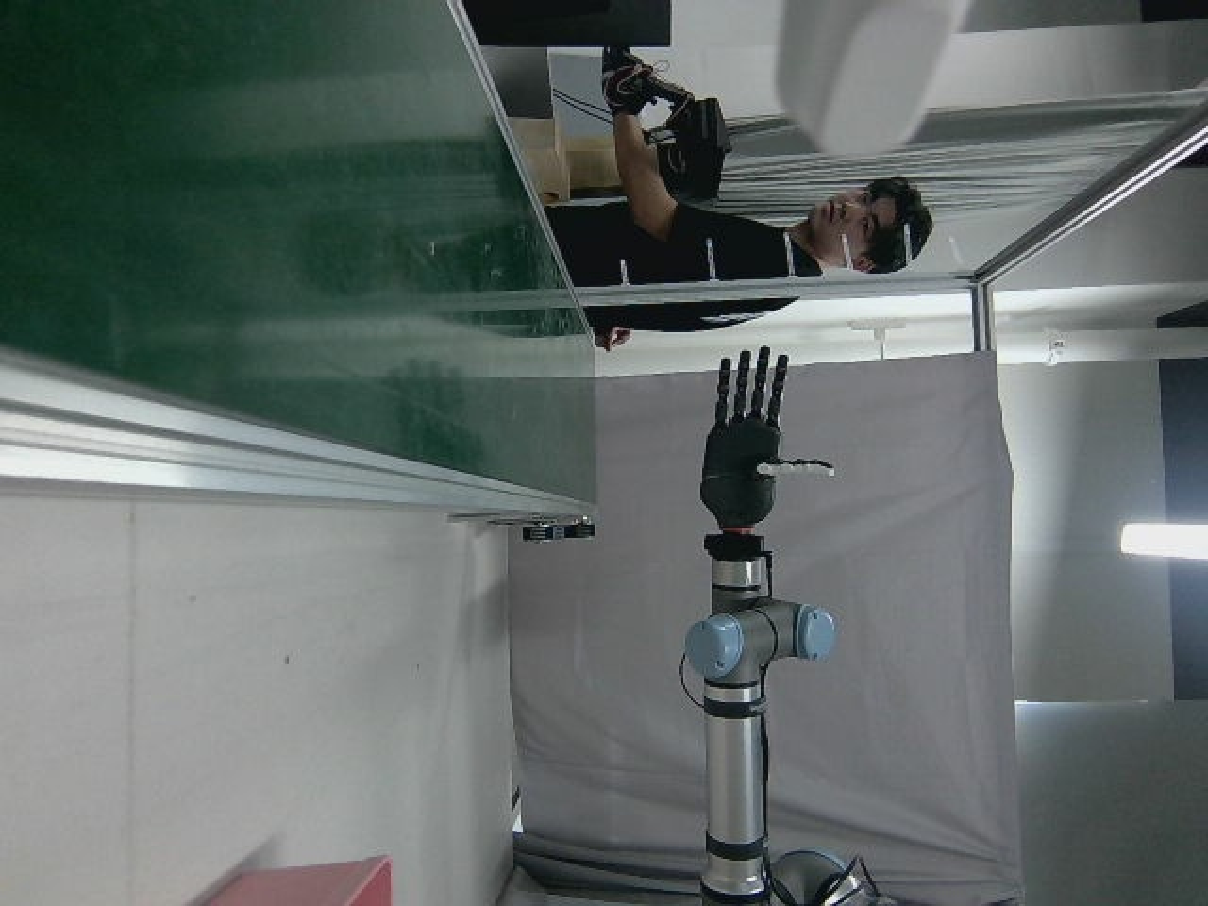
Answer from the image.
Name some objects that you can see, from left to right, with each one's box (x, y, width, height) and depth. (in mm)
1. green board: [0, 0, 595, 500]; 268 mm
2. gray curtain: [510, 353, 511, 553]; 1608 mm
3. small black object: [523, 521, 72, 23]; 1359 mm

